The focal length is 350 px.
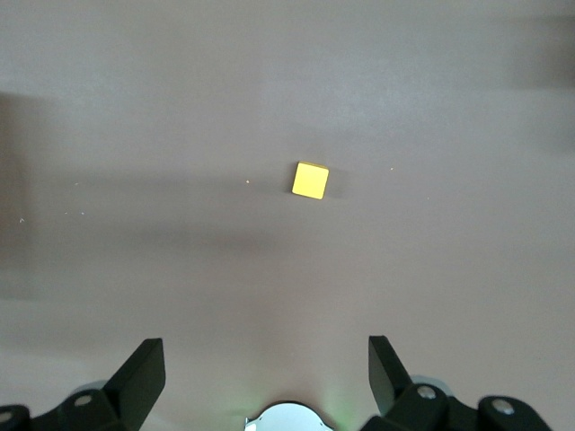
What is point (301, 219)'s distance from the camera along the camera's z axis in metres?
0.62

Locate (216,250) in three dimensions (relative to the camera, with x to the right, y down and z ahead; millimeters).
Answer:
(-136, 61, 641)

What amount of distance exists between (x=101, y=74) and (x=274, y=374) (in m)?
0.64

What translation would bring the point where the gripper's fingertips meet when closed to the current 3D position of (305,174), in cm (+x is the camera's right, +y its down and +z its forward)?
(3.6, -12.6, 38.6)

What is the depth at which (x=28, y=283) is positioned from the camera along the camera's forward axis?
0.68 m

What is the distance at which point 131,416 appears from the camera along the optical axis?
0.12 meters

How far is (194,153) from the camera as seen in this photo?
0.60m

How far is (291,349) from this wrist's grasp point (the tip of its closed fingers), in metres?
0.56

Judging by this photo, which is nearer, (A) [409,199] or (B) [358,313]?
(A) [409,199]

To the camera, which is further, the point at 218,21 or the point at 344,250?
the point at 344,250

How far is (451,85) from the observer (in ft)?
1.79

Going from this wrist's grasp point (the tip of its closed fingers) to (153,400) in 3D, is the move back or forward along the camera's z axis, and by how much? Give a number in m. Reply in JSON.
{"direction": "back", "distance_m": 0.027}

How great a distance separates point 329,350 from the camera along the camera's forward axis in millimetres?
679

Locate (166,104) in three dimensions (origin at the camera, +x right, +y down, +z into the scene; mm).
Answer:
(-207, -189, 581)

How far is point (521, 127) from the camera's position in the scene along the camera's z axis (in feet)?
1.82

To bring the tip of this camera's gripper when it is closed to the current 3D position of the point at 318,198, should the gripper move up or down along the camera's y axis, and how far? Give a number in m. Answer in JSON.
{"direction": "up", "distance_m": 0.088}

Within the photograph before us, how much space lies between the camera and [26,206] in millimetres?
643

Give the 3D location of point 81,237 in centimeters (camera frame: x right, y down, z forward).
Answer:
(-39.4, 3.9, 65.2)

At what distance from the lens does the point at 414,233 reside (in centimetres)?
60.9

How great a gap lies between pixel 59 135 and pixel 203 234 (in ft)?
1.00

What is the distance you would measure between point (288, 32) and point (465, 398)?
0.75 meters

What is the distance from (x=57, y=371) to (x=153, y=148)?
0.53 metres

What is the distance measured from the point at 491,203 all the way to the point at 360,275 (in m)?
0.26

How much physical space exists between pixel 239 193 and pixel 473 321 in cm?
49.1

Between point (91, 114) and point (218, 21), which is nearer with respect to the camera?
point (218, 21)
